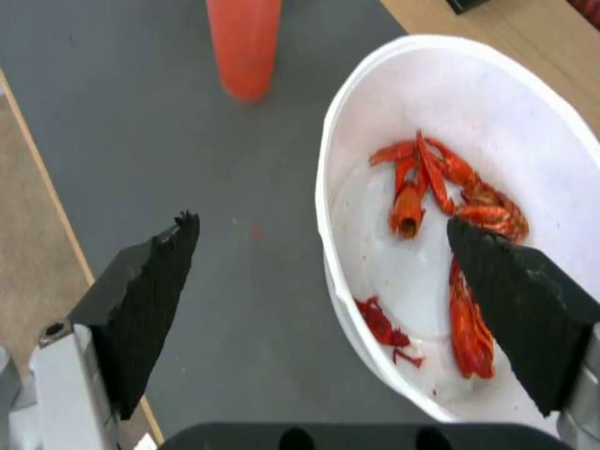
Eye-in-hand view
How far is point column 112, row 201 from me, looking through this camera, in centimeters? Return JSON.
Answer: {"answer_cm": 26.5}
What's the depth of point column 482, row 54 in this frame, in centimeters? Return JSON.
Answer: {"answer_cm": 25.2}
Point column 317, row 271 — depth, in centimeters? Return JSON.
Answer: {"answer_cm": 27.0}
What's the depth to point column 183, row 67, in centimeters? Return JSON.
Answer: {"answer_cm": 31.8}
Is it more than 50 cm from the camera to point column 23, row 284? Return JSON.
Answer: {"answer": true}
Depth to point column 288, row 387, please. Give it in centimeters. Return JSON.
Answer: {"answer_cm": 23.8}
